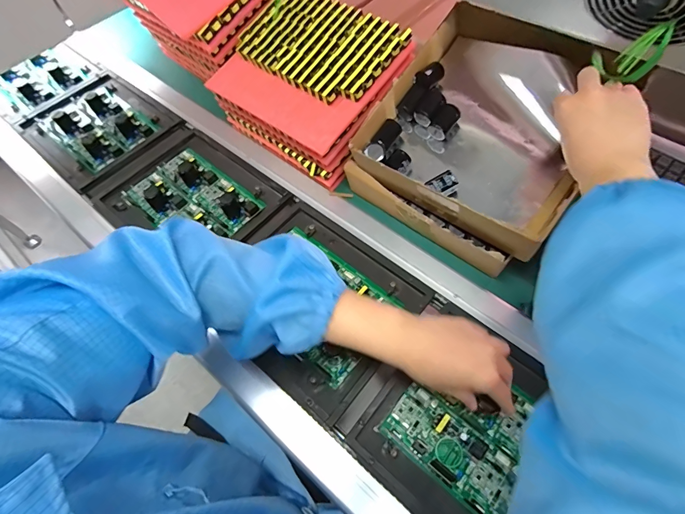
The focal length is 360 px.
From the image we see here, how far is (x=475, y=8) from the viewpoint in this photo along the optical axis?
0.526 meters

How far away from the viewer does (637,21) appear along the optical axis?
0.322 m

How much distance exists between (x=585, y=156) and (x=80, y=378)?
46.4cm

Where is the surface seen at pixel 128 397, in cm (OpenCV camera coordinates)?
(-17.8, 11.7, 30.0)

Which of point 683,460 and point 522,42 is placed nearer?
point 683,460

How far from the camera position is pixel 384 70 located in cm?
54.4

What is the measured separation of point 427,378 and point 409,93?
1.350 feet

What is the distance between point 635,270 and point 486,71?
487mm

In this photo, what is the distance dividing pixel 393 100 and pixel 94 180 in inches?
21.82

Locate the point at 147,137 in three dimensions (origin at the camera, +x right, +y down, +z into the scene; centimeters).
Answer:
(-38.6, -23.7, 71.3)

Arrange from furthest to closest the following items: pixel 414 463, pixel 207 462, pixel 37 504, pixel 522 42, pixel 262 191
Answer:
1. pixel 262 191
2. pixel 522 42
3. pixel 414 463
4. pixel 207 462
5. pixel 37 504

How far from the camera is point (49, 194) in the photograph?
0.802m

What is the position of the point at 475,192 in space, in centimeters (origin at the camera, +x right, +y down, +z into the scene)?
(20.6, -9.9, 55.7)

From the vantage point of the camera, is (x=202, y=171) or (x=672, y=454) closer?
(x=672, y=454)

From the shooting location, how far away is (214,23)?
0.604 m

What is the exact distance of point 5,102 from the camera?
77.5 cm

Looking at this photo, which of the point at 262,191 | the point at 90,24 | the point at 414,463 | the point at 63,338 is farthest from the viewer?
the point at 90,24

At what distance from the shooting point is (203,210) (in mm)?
608

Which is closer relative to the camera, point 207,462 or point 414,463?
point 207,462

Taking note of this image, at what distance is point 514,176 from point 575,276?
28.4cm

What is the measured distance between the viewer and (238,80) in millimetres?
606

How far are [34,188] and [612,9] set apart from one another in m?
1.035

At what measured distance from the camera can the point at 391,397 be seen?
18.08 inches
